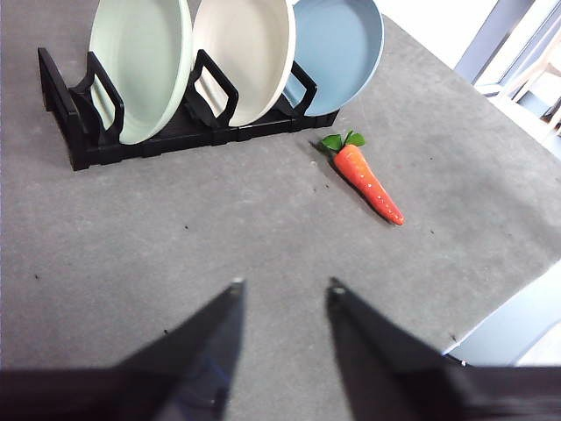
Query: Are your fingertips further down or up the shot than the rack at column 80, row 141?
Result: The fingertips are further down in the shot.
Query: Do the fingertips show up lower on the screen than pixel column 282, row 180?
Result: Yes.
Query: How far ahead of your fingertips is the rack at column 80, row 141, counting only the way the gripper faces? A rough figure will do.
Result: Approx. 30 cm.
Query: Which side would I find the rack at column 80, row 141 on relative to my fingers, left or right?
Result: Left, I think.
